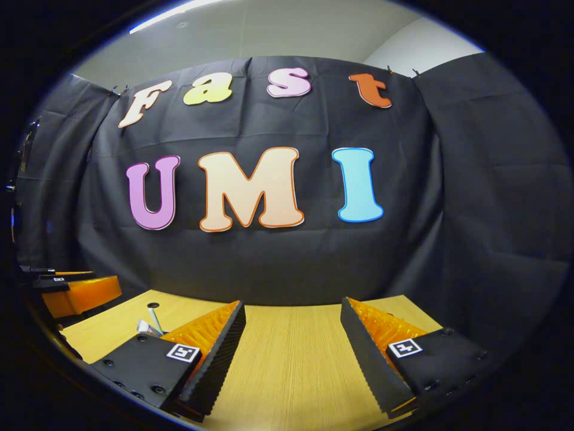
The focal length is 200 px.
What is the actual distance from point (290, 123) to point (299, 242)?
1.776ft

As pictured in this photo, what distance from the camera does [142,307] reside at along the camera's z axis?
554 millimetres

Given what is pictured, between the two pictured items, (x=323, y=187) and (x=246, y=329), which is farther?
(x=323, y=187)

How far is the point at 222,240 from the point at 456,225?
1047mm

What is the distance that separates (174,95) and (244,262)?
3.356 ft

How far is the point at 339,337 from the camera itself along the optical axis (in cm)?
45.8

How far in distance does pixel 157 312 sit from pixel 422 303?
1.274 m

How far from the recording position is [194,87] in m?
0.696

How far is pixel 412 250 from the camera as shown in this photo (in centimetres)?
72.9

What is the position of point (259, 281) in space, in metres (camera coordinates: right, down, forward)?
(-0.110, 0.296, 0.720)

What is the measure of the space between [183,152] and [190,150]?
37 mm

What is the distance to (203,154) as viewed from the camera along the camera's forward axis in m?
0.706

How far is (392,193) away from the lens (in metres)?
0.703

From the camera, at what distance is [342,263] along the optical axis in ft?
2.342

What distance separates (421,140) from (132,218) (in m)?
1.456

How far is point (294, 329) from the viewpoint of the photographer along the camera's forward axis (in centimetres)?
53.0

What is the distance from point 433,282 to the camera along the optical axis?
2.403 ft

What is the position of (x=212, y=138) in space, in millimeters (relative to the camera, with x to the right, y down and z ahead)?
(-313, -365, 703)

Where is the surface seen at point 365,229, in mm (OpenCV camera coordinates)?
(309, 62, 708)

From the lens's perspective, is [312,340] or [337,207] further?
[337,207]
